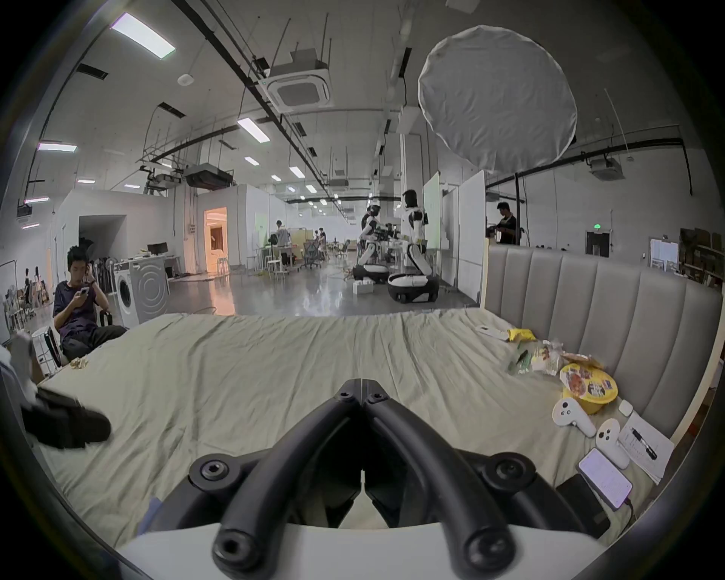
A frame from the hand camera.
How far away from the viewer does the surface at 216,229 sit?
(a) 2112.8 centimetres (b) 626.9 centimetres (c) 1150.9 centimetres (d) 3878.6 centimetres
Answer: b
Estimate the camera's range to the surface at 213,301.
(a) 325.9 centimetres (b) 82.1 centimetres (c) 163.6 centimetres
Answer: a
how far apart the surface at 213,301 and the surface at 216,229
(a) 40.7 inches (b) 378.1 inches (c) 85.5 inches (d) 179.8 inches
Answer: d
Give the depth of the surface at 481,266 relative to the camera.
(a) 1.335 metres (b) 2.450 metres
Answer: b
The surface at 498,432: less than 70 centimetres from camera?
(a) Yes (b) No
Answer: a
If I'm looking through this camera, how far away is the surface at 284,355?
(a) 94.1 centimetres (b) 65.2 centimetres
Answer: b
